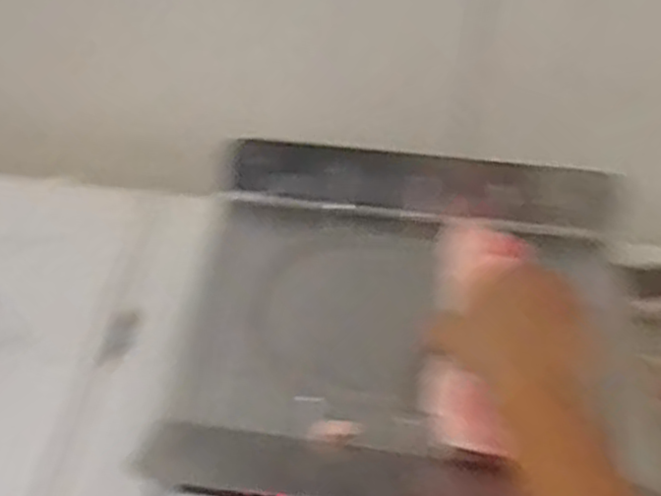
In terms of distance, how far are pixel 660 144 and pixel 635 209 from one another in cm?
7.1

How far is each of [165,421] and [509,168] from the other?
381 millimetres

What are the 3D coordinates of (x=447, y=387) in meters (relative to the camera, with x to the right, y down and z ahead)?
(0.082, 0.102, 0.572)

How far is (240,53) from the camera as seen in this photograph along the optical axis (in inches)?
37.92

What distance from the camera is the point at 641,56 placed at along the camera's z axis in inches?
31.35

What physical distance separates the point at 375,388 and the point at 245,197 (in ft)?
0.76

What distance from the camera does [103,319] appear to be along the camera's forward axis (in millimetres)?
721

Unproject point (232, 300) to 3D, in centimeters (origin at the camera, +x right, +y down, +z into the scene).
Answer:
(-8.3, 4.5, 64.1)

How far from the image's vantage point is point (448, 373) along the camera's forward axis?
1.902 ft

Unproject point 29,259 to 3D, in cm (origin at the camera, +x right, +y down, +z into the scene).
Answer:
(-30.1, 1.2, 74.8)

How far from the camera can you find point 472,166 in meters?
0.72

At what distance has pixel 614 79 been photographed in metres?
0.81

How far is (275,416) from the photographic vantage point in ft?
1.82

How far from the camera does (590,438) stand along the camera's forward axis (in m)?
0.42

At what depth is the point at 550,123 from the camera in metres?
0.83
